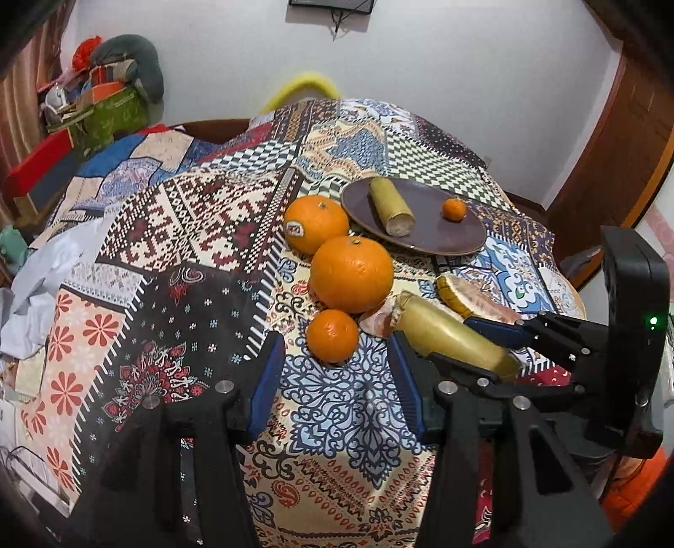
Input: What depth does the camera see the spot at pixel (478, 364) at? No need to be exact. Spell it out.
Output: Fifteen centimetres.
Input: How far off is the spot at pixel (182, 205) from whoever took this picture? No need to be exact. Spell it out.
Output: Twenty-seven centimetres.
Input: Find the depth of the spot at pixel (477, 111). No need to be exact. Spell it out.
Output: One hundred twenty-one centimetres.
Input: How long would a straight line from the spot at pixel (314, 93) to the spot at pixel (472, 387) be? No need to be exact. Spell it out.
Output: One hundred forty-five centimetres.
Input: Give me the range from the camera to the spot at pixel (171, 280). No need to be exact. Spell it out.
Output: Twenty centimetres.
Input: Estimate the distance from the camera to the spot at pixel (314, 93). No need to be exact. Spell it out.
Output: One hundred fourteen centimetres.
